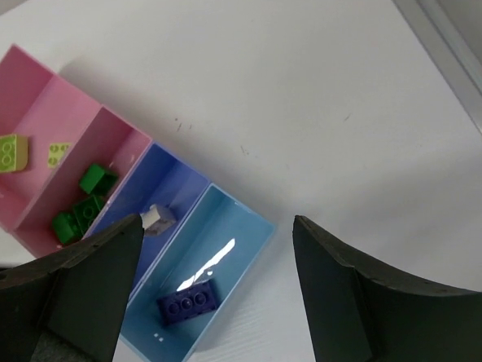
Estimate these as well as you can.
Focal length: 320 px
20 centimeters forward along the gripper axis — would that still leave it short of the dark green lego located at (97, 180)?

no

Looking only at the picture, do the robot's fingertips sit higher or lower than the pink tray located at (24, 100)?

lower

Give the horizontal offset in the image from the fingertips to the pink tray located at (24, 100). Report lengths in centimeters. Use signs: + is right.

-26.7

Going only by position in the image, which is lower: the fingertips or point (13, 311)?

point (13, 311)

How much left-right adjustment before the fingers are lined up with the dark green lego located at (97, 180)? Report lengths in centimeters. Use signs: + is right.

-14.6

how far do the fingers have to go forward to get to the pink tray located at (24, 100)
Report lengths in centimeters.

27.0

